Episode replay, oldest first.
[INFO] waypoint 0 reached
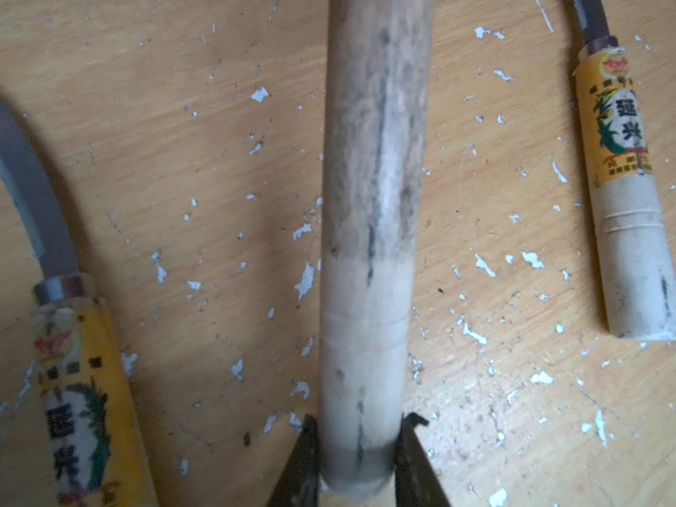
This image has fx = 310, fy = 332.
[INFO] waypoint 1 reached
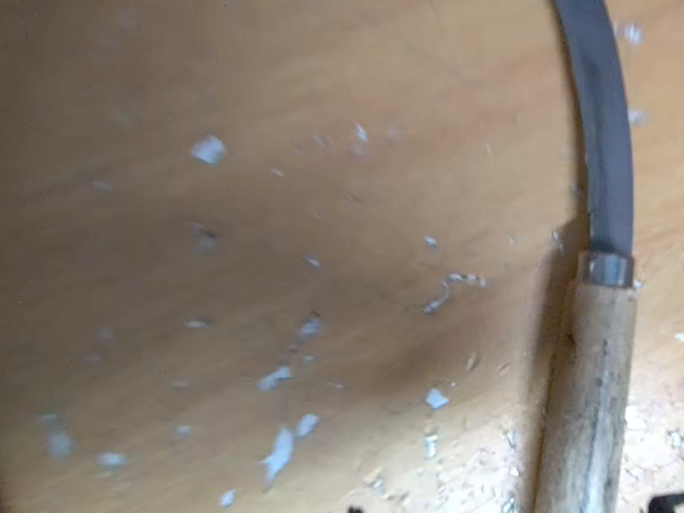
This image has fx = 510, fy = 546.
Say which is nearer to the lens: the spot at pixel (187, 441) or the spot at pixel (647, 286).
That's the spot at pixel (647, 286).
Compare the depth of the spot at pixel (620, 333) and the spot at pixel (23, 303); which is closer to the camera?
The spot at pixel (620, 333) is closer.
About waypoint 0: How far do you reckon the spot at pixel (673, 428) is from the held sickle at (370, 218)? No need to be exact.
It's about 18cm.
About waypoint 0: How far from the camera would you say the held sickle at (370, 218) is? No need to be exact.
7cm or so.
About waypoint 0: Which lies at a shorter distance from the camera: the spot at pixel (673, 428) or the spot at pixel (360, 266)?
That would be the spot at pixel (360, 266).
